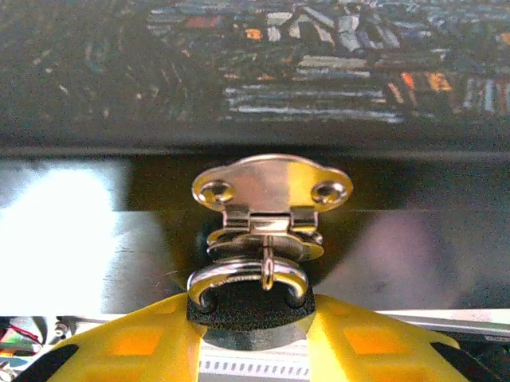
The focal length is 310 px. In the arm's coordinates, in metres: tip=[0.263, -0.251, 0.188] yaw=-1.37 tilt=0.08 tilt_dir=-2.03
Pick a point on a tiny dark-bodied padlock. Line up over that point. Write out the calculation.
Tiny dark-bodied padlock: at (249, 305)
Spot straight below the gripper: (253, 310)
Offset right in the picture: about -0.001 m
Offset up in the picture: about 0.019 m
Picture right, in the arm's axes = (cos(yaw), sin(yaw)) = (cos(-1.37), sin(-1.37)) = (0.199, -0.980)
Picture up, in the arm's axes = (-sin(yaw), cos(yaw)) = (0.980, 0.199)
Move = offset right * picture right + offset up * picture up = -0.001 * (0.199, -0.980) + 0.019 * (0.980, 0.199) = (0.018, 0.005) m
Target = tip + move = (0.263, -0.251) + (0.018, 0.005) = (0.281, -0.246) m
Distance to move = sqrt(0.018^2 + 0.005^2) = 0.019 m
Lined up to begin with (within 0.02 m)? 0.019 < 0.02, so yes
